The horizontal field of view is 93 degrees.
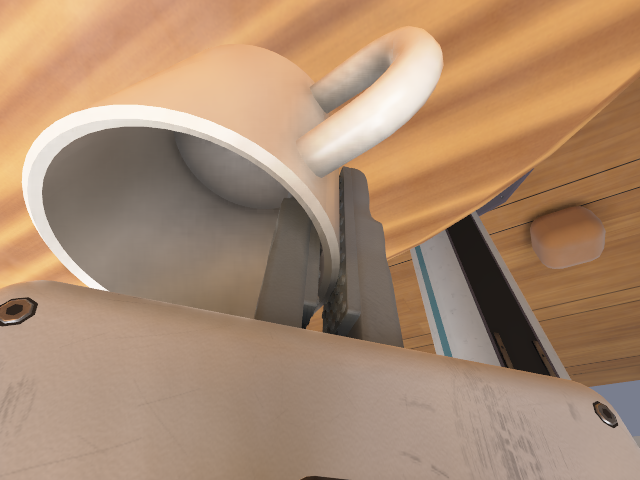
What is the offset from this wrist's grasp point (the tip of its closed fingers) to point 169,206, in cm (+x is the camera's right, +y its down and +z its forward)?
(-6.6, 2.1, -1.5)

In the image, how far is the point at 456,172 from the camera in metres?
0.259

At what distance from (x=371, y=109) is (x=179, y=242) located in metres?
0.096

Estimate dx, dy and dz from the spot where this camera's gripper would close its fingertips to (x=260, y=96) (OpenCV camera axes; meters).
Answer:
(-0.018, 0.000, -0.067)

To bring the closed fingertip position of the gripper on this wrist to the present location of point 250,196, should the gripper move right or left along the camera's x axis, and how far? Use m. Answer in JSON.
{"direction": "left", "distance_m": 0.038}

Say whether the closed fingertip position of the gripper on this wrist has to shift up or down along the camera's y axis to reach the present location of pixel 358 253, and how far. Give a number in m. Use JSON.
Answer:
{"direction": "down", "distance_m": 0.039}

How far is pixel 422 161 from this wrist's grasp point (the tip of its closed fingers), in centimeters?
14.2

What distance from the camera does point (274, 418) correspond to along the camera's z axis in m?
0.039

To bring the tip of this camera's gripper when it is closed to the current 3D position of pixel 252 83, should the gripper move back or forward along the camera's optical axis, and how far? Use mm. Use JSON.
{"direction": "back", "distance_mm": 63}

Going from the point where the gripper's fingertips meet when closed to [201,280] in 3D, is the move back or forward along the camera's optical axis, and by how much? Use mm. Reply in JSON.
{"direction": "back", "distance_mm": 23}

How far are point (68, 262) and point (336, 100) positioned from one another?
0.095m

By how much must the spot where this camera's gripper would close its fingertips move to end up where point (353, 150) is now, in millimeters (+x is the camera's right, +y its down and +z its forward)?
(4, 15, -75)

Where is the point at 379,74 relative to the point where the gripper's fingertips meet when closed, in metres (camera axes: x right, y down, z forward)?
(0.015, -0.015, -0.049)

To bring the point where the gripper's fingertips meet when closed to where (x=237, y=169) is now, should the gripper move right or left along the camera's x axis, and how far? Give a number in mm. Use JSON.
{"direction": "left", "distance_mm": 42}

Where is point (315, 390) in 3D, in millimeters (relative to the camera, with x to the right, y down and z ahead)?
(-1, 21, 43)

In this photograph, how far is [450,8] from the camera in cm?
18.5

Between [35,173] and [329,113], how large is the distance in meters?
0.088

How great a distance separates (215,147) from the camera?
0.135 metres

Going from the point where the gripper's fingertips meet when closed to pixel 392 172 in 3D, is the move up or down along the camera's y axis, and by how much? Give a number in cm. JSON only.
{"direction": "up", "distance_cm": 2.3}

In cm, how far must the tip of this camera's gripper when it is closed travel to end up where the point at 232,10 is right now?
13.3
